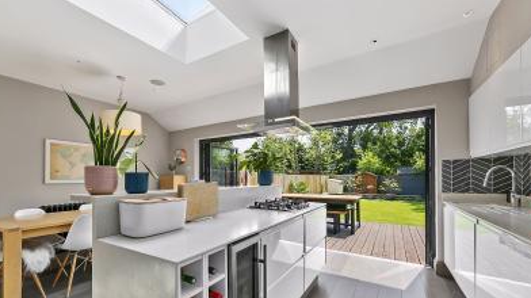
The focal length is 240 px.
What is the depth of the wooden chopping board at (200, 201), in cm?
171.5
